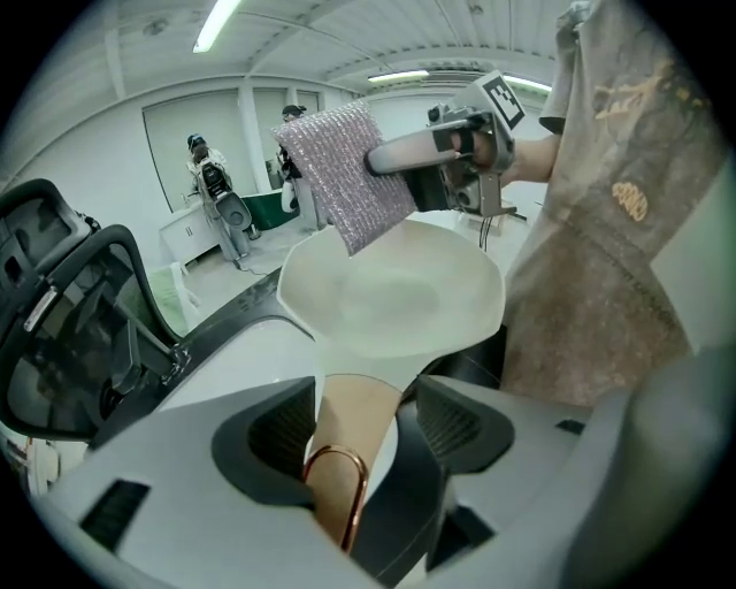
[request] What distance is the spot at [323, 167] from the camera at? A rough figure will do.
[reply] Depth: 0.12 meters.
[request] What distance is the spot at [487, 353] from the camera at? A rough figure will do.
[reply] Depth: 0.23 meters.
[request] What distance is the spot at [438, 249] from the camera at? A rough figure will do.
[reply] Depth: 0.29 meters.
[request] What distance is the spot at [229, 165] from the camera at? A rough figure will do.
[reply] Depth: 2.05 meters.
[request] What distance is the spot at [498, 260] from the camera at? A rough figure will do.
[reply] Depth: 1.74 meters.
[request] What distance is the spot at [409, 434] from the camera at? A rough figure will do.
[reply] Depth: 0.16 meters.
